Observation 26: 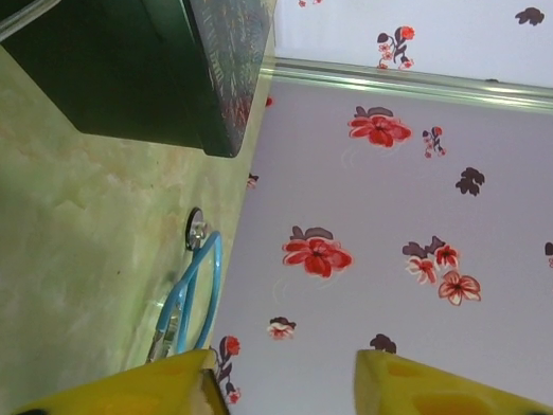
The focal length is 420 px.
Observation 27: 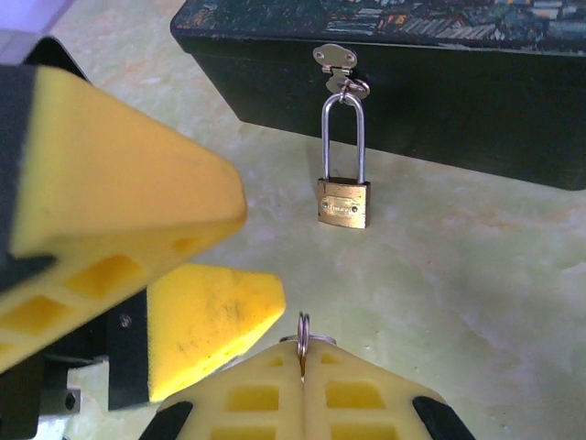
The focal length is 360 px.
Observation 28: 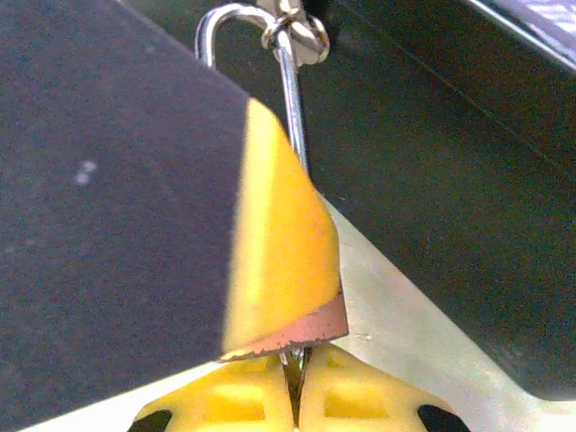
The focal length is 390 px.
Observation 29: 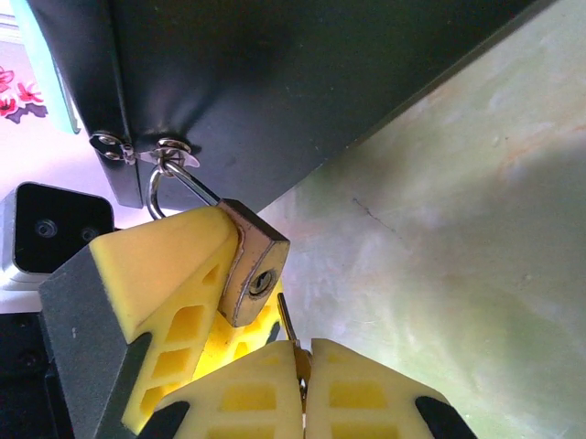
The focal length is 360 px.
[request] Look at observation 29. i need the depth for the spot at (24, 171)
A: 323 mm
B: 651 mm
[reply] B: 651 mm
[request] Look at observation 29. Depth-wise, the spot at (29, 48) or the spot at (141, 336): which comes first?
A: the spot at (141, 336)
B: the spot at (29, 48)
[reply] A: the spot at (141, 336)
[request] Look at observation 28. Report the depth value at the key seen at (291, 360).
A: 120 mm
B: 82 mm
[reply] B: 82 mm
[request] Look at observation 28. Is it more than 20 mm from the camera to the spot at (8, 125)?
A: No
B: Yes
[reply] B: Yes
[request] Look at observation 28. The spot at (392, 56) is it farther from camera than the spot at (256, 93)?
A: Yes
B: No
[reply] B: No
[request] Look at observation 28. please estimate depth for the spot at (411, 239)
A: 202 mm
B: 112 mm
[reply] B: 112 mm
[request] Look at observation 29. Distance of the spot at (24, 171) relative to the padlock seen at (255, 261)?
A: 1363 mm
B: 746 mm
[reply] B: 746 mm
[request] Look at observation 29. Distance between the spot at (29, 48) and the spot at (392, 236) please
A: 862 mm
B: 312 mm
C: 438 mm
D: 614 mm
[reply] B: 312 mm
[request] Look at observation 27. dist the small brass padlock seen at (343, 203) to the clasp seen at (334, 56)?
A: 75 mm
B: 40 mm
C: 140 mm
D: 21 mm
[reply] A: 75 mm
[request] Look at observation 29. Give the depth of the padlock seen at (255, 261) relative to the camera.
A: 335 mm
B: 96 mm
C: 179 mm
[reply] B: 96 mm
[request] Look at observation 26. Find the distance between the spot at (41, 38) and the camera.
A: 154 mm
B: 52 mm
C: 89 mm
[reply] A: 154 mm
